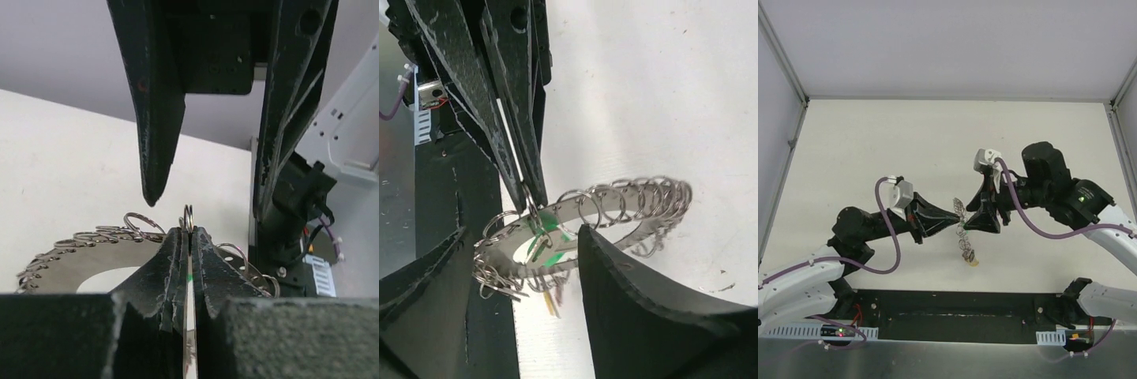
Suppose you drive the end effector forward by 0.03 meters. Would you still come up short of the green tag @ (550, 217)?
No.
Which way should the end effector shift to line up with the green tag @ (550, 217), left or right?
Right, I think.
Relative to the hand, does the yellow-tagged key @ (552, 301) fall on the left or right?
Pretty sure it's right.
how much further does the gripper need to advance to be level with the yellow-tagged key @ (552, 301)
Approximately 0.07 meters.
